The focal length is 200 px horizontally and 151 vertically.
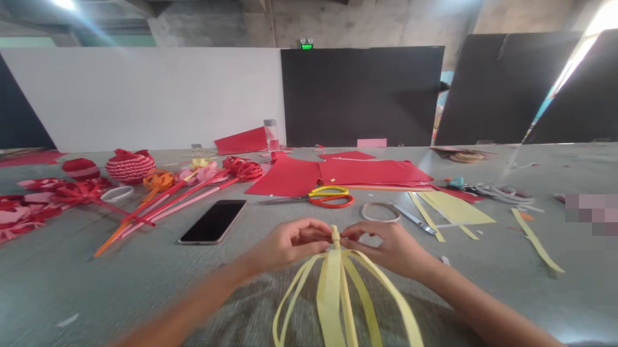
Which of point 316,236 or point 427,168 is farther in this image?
point 427,168

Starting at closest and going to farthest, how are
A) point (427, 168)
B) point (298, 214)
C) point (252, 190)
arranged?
point (298, 214) → point (252, 190) → point (427, 168)

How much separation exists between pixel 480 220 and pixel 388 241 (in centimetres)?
31.5

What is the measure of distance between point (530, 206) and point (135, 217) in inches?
35.12

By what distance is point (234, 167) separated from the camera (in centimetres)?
65.8

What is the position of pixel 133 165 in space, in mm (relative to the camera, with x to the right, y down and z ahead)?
(-532, -36, 626)

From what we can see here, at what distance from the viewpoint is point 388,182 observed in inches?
22.65

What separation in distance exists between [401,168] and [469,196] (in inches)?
8.54

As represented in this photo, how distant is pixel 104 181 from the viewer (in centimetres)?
66.2

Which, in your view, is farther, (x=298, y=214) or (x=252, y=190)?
(x=252, y=190)

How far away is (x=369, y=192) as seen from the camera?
535mm

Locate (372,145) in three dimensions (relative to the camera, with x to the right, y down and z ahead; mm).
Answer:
(329, -199, 1008)

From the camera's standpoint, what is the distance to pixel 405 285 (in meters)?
0.279

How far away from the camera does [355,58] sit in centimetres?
91.0

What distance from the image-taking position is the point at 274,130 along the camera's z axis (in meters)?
0.931

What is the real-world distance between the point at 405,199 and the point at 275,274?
1.190 feet

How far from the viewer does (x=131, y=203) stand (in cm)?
54.7

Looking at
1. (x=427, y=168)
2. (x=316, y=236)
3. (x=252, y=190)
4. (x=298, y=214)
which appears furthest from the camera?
(x=427, y=168)

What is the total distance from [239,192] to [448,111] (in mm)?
1008

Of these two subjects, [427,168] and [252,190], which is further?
[427,168]

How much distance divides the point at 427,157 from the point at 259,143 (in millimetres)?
782

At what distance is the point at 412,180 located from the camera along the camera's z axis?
581 millimetres

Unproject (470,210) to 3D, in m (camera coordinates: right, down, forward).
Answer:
(0.368, 0.111, 0.441)
